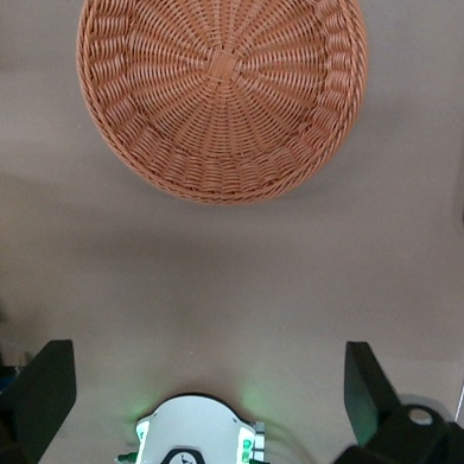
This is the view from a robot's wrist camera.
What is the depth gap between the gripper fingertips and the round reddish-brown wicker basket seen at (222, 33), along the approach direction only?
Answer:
14.0 in
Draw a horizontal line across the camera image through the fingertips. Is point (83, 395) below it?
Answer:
yes
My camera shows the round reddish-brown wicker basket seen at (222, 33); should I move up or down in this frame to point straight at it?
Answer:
up
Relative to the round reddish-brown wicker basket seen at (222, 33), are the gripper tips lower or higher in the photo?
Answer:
lower
